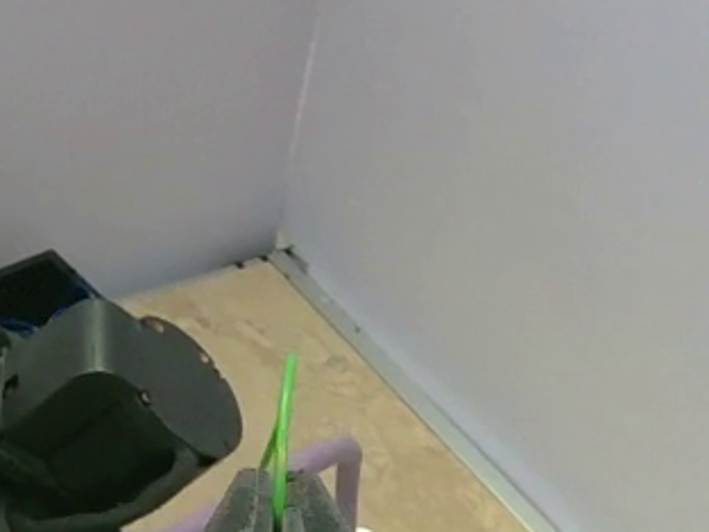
Guess how far point 705,55 is from the lens. Give it in cm. Format: JSON
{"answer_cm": 62.8}
Guess how far point 574,55 is from the lens. Give it in cm. Format: JSON
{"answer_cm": 70.2}
Guess how far point 28,476 is from the lens. Give it in cm. Format: JSON
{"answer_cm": 30.1}
Guess how far point 214,266 is from the lens. Give it in cm. Format: JSON
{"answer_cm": 101.6}
Guess how far point 130,277 is from the lens. Give it in cm. Format: JSON
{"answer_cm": 95.2}
